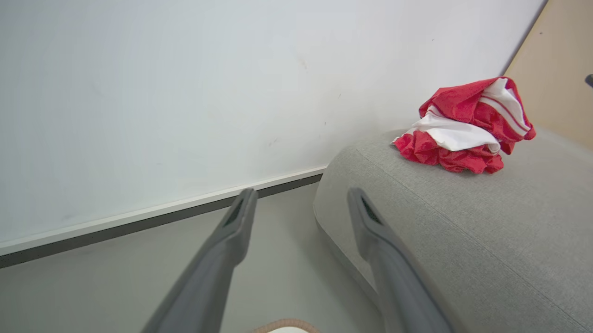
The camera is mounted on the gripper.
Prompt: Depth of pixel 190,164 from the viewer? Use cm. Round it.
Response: Around 57 centimeters.

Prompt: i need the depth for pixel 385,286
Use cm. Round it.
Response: Around 7 centimeters.

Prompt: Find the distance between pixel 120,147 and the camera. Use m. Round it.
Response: Around 0.46 meters.

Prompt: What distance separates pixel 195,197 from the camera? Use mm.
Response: Around 634 millimeters.

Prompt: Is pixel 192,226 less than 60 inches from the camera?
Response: Yes.

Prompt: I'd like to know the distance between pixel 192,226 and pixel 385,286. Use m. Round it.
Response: Around 0.66 meters.

